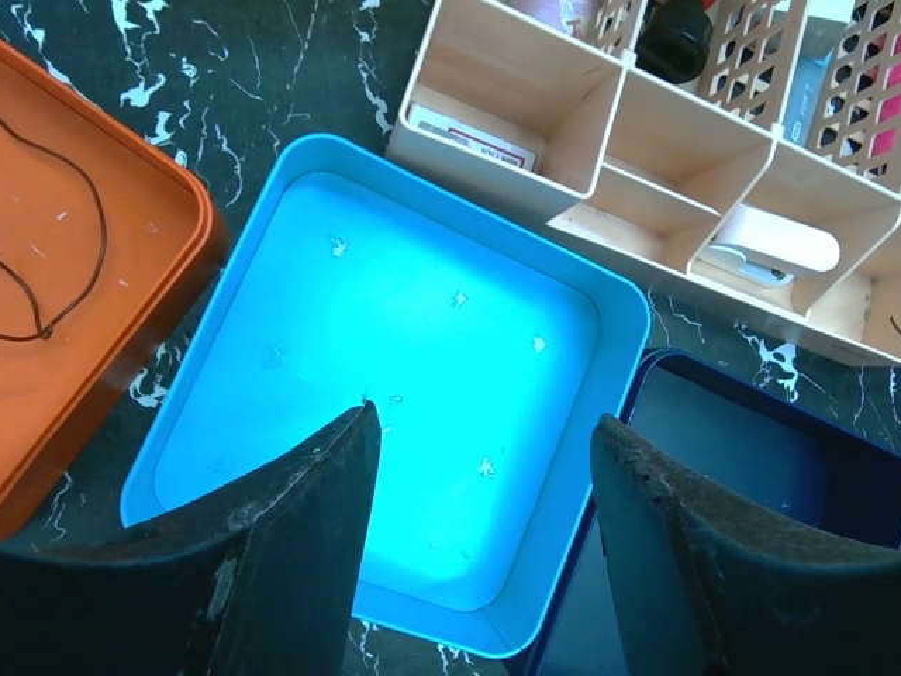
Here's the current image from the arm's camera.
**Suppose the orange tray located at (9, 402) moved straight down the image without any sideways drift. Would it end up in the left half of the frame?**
yes

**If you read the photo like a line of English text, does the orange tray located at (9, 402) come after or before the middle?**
before

